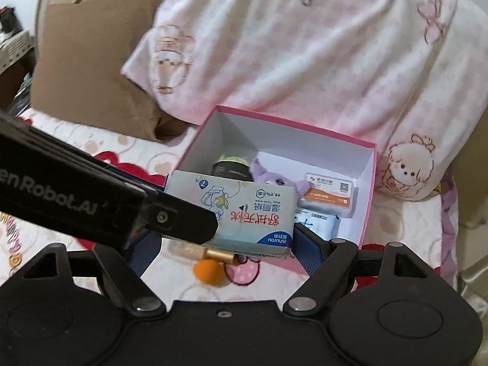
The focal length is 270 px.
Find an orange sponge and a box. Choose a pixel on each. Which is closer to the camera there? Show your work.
Orange sponge: at (208, 270), depth ≈ 35.4 cm
Box: at (293, 149), depth ≈ 42.6 cm
Depths: 35.4 < 42.6
Answer: orange sponge
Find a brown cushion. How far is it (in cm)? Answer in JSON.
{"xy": [79, 84], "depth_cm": 52.4}
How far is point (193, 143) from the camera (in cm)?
38.7
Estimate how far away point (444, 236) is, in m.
0.311
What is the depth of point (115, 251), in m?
0.089
